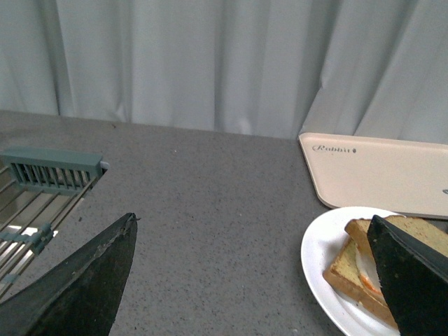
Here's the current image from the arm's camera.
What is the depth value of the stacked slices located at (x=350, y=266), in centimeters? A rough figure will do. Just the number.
32
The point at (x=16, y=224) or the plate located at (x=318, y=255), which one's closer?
plate located at (x=318, y=255)
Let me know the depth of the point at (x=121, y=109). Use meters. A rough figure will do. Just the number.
0.69
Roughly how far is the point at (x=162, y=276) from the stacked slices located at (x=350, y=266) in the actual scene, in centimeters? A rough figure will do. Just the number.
22
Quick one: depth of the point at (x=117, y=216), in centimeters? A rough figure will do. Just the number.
42
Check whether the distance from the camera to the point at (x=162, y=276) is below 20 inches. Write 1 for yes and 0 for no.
1
